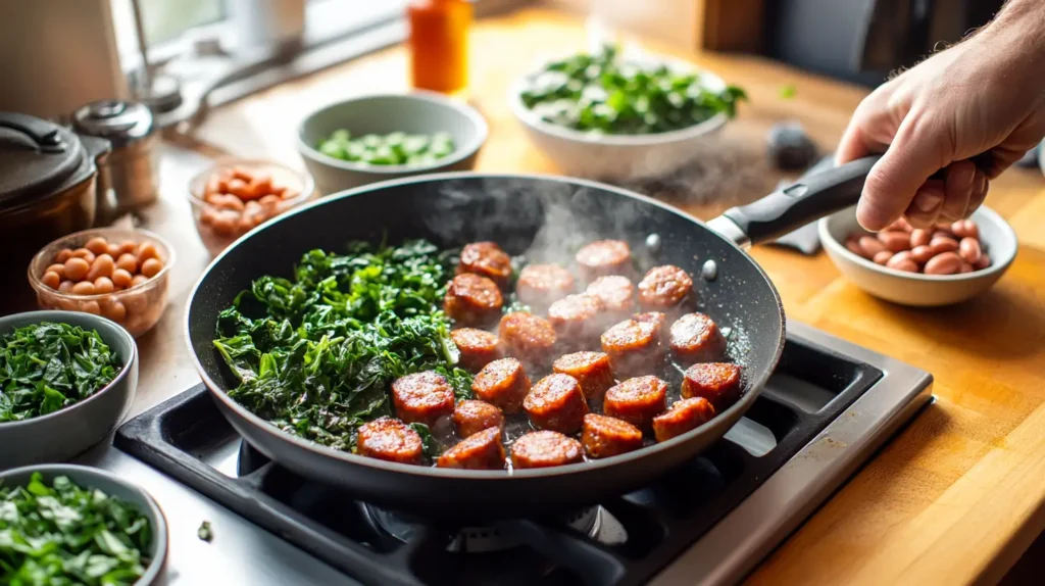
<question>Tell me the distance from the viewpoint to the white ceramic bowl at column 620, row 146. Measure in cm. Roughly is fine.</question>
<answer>Roughly 106 cm.</answer>
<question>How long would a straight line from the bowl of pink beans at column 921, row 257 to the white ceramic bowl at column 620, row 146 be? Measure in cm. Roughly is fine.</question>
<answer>~24 cm</answer>
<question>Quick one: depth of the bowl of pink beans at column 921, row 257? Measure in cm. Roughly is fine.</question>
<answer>It's 94 cm away.</answer>
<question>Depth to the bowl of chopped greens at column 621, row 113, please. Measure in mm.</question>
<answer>It's roughly 1098 mm from the lens.</answer>
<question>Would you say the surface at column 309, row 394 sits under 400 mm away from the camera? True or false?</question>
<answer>false</answer>
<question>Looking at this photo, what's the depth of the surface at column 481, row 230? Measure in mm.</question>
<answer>I'd estimate 980 mm.</answer>
